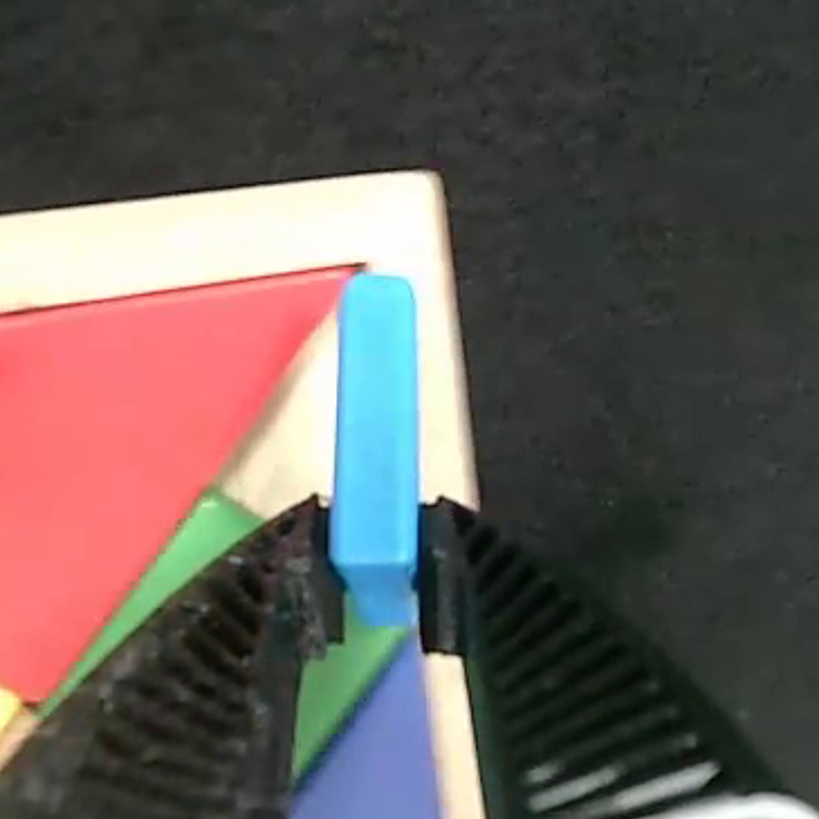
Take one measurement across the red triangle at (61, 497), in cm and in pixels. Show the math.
Physical size ≈ 4.5 cm
Opposite edges: (35, 311), (82, 647)
Size in the image = √((82 - 35)² + (647 - 311)²) = 339 px
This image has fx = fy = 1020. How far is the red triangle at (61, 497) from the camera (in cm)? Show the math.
Distance = focal length × physical size / size in the image = 1020 × 4.5 / 339 = 13.5 cm
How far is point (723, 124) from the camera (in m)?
0.167
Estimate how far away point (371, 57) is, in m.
0.142
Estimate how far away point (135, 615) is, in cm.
13.7
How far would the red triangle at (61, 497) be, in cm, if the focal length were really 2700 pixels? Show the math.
Distance = focal length × physical size / size in the image = 2700 × 4.5 / 339 = 35.8 cm
